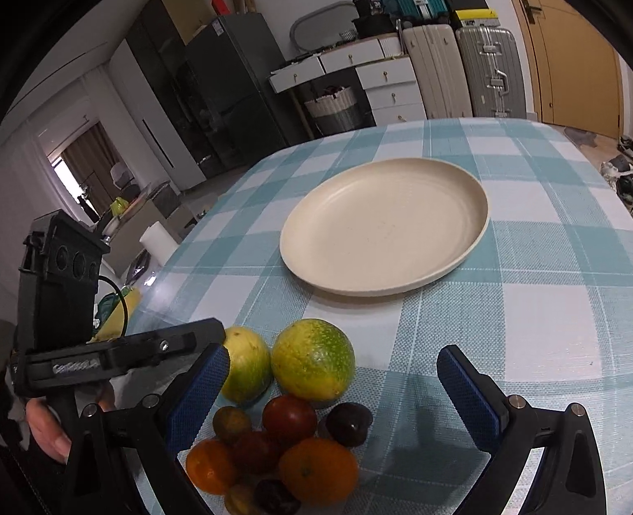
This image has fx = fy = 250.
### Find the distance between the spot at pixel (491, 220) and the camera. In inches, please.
7.8

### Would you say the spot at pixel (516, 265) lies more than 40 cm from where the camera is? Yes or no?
No.

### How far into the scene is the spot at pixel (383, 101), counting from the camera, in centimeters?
160.8

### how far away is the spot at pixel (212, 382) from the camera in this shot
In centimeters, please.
8.9

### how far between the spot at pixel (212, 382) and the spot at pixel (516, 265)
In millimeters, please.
219

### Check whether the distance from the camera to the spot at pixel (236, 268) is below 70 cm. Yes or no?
Yes.

